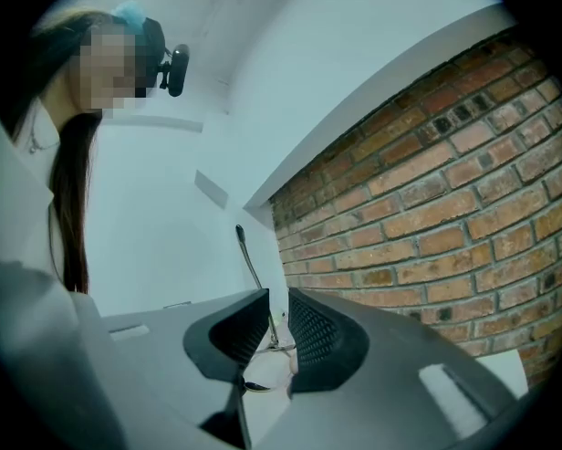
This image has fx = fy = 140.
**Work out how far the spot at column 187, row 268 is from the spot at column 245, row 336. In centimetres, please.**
63.1 centimetres

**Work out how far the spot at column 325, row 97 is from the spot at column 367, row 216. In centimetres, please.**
33.1 centimetres

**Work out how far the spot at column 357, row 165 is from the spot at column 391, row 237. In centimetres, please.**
22.8 centimetres

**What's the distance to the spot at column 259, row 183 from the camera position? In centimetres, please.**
It's 52.1 centimetres away.

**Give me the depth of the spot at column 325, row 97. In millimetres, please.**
It's roughly 249 millimetres from the lens.

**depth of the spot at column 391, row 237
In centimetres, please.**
The depth is 29.1 centimetres.

